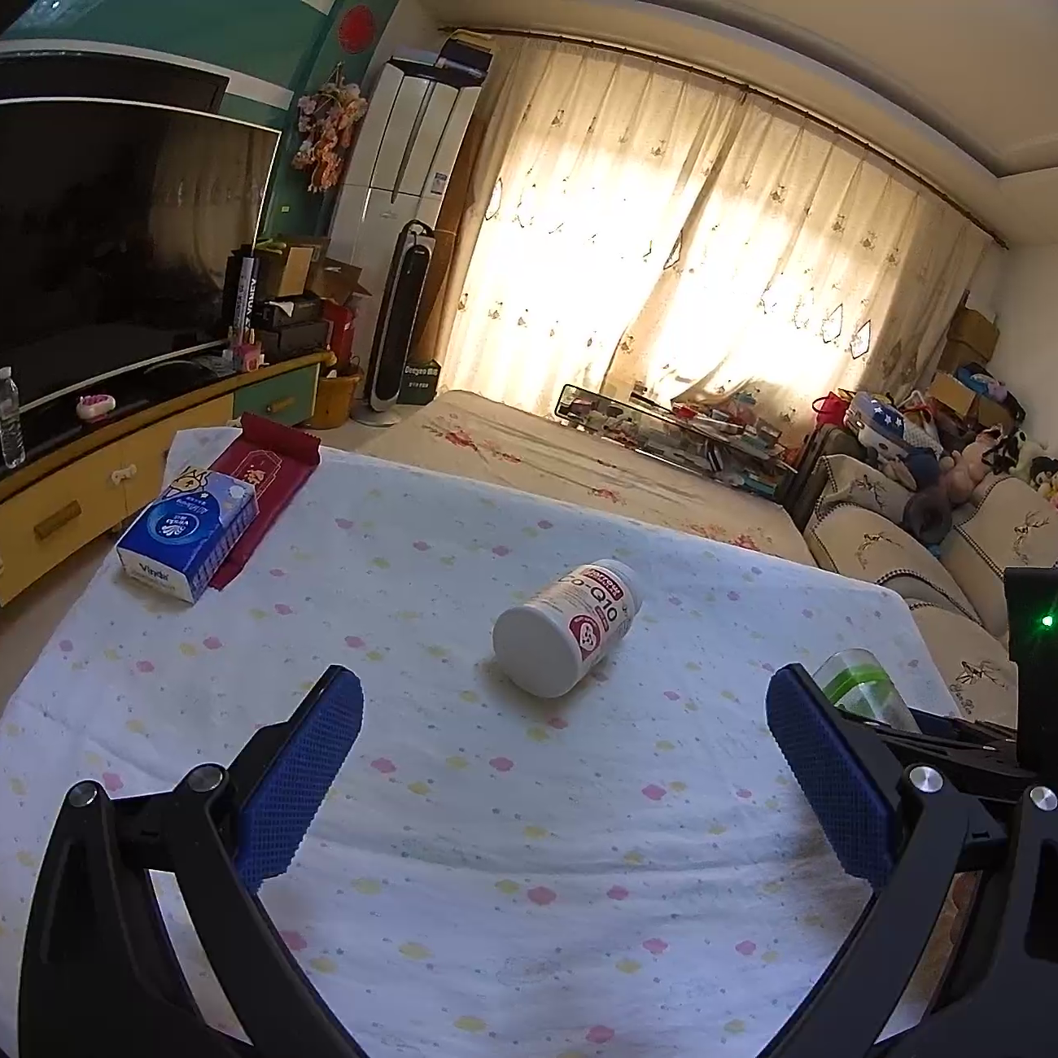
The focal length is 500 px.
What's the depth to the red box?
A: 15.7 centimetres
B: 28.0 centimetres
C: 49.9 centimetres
B
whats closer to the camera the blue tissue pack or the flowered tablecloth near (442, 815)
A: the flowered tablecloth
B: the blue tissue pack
A
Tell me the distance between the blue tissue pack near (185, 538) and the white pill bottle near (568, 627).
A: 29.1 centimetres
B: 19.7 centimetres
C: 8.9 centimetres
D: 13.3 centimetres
B
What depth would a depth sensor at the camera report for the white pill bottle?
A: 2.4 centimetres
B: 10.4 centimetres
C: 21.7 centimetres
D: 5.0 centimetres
C
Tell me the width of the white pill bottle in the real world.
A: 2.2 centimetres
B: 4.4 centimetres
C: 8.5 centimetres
B
